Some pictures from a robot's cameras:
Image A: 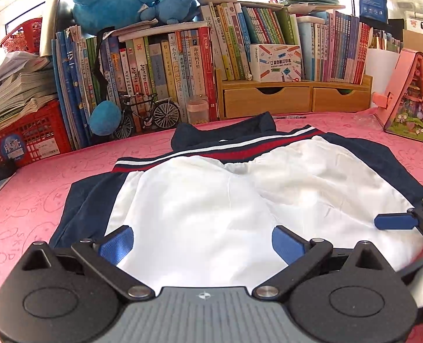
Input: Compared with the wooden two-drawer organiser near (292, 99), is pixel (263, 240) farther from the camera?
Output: Nope
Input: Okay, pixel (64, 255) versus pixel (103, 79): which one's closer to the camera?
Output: Pixel (64, 255) is closest.
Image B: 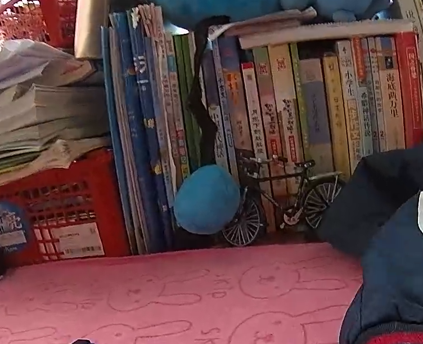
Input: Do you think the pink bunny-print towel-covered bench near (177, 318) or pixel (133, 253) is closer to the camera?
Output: Looks like the pink bunny-print towel-covered bench near (177, 318).
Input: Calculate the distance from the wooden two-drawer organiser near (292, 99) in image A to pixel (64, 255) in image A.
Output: roughly 0.551 meters
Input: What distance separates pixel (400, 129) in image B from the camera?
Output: Depth: 0.458 meters.
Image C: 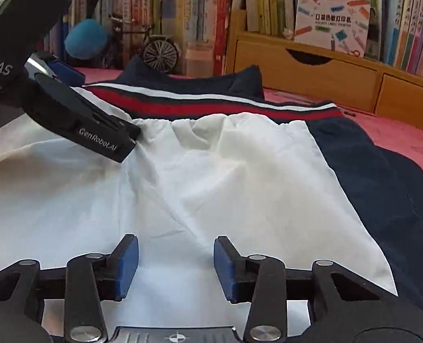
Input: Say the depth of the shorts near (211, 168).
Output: About 0.196 meters.
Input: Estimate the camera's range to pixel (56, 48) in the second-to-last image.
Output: It's roughly 0.490 meters from the lens.
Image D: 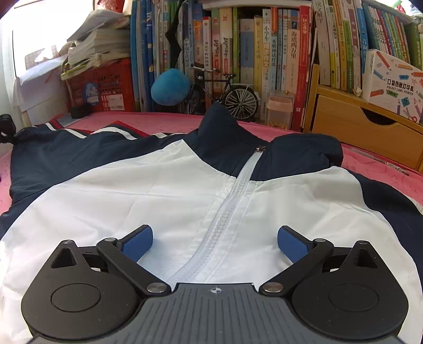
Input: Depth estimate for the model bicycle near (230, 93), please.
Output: I'd say 0.349 meters.
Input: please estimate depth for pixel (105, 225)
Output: Approximately 0.146 meters.
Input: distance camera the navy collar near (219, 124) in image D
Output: Approximately 0.235 meters.
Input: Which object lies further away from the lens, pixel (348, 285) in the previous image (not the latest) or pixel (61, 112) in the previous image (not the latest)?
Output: Probably pixel (61, 112) in the previous image (not the latest).
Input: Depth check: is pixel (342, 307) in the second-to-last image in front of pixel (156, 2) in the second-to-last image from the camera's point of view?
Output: Yep
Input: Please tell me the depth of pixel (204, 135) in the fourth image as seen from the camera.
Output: It's about 0.232 meters away.
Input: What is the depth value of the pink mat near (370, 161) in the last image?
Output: Maybe 0.246 meters.
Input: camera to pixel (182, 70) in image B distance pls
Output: 0.481 meters or so.
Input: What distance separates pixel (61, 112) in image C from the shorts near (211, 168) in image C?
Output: It comes to 0.099 meters.
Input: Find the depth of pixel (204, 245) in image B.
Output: Depth: 0.505 meters.
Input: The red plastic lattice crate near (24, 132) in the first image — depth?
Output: I'd estimate 0.378 meters.
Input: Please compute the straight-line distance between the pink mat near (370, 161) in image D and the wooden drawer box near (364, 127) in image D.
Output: Estimated: 0.058 meters.
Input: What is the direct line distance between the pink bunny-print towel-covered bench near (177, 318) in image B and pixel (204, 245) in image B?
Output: I get 0.164 meters.
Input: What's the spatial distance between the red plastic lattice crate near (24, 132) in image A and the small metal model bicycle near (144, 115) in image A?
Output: Roughly 0.316 meters in a straight line.
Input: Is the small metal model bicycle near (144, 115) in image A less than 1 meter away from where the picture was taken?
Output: Yep
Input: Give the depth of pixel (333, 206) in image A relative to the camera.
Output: That's 0.217 meters.
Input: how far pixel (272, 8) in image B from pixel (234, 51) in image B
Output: roughly 0.072 meters
